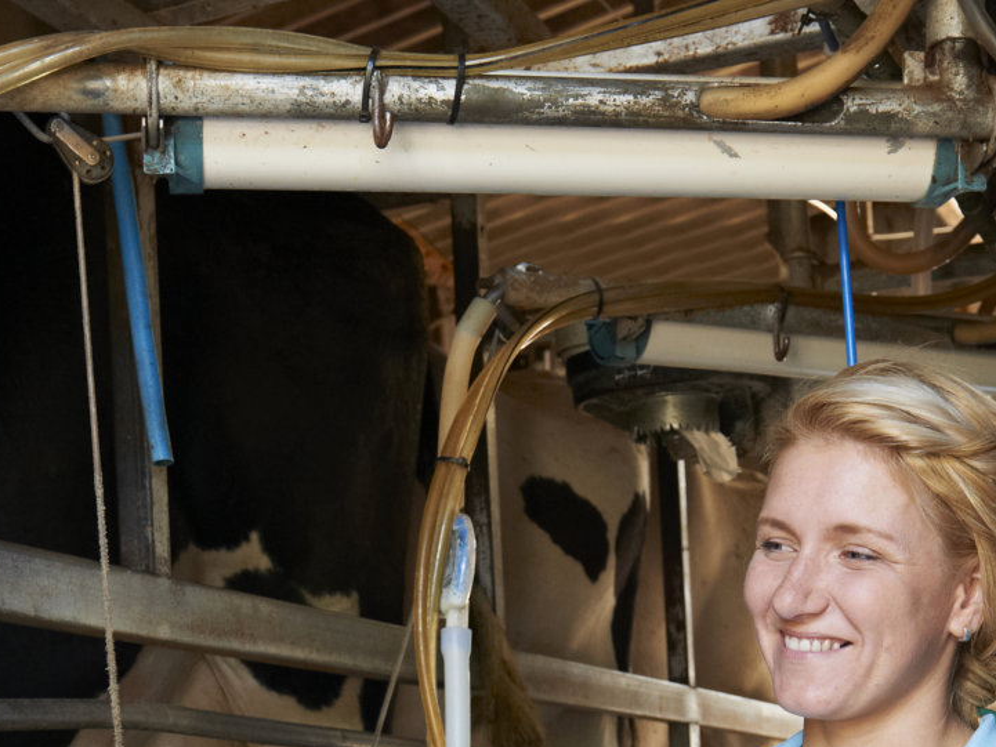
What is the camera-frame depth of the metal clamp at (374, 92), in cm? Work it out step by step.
Edges: (370, 48), (381, 148)
Real span parallel to the image plane ~ 11.7 cm
Span in the image = sqrt((381 - 370)**2 + (148 - 48)**2) = 101 px
Focal length ~ 1870 px
Depth = focal length * real span / span in the image = 1870 * 11.7 / 101 = 216.6 cm
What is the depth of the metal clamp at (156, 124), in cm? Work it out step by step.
Edges: (152, 59), (158, 176)
Real span parallel to the image plane ~ 13.8 cm
Span in the image = sqrt((158 - 152)**2 + (176 - 59)**2) = 117 px
Depth = focal length * real span / span in the image = 1870 * 13.8 / 117 = 220.6 cm
